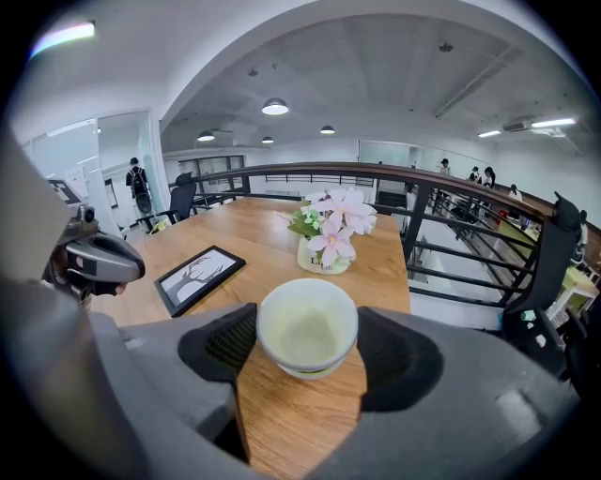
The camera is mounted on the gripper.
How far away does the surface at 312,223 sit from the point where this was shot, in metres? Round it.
0.24 metres.
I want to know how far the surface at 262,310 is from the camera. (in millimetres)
89 millimetres.
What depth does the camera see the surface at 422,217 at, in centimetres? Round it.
64 centimetres.
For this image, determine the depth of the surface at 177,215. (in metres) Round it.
1.23 metres.
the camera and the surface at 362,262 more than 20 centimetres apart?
Yes.
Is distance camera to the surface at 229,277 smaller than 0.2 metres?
No.
